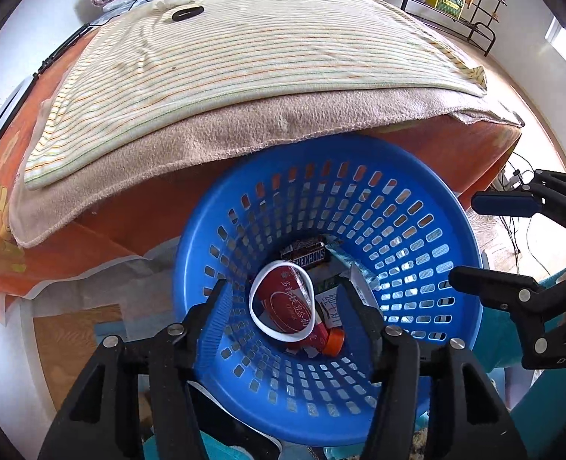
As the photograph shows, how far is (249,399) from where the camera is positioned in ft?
0.412

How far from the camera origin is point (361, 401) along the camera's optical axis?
0.498 feet

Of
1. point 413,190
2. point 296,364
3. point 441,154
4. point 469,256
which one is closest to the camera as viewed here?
point 469,256

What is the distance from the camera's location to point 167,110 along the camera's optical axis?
10.9 centimetres

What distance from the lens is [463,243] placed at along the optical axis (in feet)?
0.534

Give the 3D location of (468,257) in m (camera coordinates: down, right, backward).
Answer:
(0.026, 0.168, -0.158)

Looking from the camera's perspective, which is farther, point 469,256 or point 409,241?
point 409,241

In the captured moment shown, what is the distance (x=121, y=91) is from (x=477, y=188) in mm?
567

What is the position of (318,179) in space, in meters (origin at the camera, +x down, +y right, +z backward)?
(-0.053, 0.037, -0.235)

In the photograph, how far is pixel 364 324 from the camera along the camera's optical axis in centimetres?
7.9

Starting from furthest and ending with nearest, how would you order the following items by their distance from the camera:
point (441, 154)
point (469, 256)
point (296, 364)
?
point (296, 364) → point (441, 154) → point (469, 256)

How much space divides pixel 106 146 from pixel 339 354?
35.4 centimetres

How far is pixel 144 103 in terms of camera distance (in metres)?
0.116

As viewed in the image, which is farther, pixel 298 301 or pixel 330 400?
pixel 298 301

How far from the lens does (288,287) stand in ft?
1.019

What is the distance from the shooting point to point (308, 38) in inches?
5.92

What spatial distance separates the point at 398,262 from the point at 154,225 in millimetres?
290

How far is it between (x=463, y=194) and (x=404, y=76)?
1.121ft

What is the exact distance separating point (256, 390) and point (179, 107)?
202 mm

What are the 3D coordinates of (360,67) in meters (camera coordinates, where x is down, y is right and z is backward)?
(-0.126, 0.060, -0.139)

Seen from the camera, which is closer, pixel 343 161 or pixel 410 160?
pixel 410 160

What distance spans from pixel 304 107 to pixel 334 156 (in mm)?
87

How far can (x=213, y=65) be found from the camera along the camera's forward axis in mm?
130
